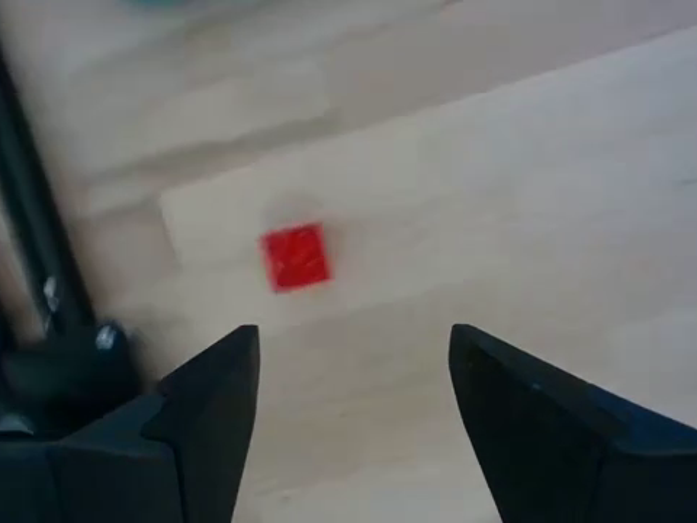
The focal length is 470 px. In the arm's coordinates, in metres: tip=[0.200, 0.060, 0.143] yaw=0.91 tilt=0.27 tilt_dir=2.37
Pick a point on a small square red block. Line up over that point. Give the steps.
Small square red block: at (292, 246)
Where the gripper would land: (318, 282)
Gap right in the picture ≈ -0.013 m
Gap up in the picture ≈ 0.019 m
Picture right, in the arm's axes = (cos(yaw), sin(yaw)) = (cos(0.91), sin(0.91)) = (0.614, 0.790)
Picture up, in the arm's axes = (-sin(yaw), cos(yaw)) = (-0.790, 0.614)
Move = gap right * picture right + gap up * picture up = -0.013 * (0.614, 0.790) + 0.019 * (-0.790, 0.614) = (-0.023, 0.001) m
Target = tip + move = (0.200, 0.060) + (-0.023, 0.001) = (0.177, 0.061) m
Length of the move = sqrt((-0.023)^2 + 0.001^2) = 0.023 m
Lined up already (within 0.02 m)? 0.023 >= 0.02, so no
